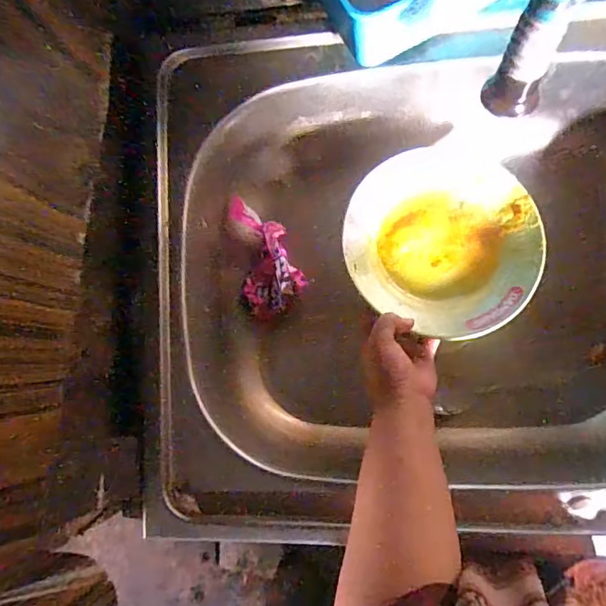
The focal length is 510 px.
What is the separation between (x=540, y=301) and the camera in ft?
2.045

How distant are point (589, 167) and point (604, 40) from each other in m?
0.126

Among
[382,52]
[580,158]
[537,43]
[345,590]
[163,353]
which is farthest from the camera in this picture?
[580,158]

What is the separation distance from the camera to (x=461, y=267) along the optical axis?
1.781 feet

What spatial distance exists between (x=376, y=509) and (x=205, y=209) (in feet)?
1.140

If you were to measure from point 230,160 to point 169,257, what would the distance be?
0.138 m

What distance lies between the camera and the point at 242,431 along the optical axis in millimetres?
560

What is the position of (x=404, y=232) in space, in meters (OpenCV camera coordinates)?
(0.110, -0.076, 0.556)

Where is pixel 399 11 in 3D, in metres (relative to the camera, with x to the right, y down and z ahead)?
(0.079, -0.238, 0.418)

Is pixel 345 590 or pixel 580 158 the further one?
pixel 580 158

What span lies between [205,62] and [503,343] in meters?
0.464

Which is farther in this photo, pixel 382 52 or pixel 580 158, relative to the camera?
pixel 580 158

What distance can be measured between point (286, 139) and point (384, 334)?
0.865ft

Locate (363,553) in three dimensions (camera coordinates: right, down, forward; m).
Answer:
(0.049, 0.200, 0.410)

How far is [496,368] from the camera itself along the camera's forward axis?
2.053ft

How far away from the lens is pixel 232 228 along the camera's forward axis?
0.602 metres

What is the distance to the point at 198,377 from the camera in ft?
1.741

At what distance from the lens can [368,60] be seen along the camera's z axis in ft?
1.527

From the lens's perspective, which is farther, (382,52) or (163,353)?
(163,353)

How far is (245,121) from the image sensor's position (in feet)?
1.820

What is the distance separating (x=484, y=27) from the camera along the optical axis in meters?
0.464

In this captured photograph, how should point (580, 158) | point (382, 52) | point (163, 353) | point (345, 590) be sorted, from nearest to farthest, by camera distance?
1. point (345, 590)
2. point (382, 52)
3. point (163, 353)
4. point (580, 158)

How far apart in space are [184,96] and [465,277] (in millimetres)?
342
